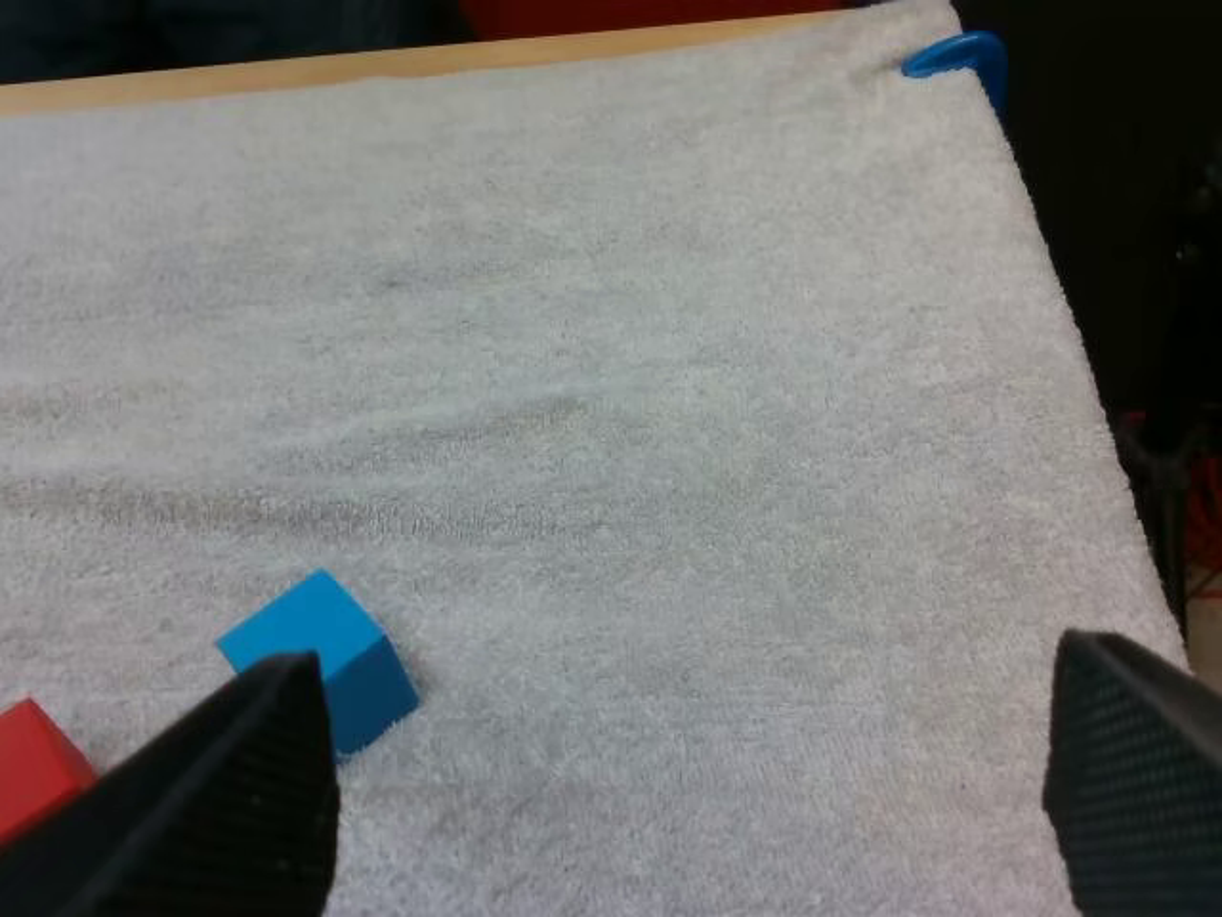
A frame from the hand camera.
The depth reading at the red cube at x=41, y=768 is 326 millimeters.
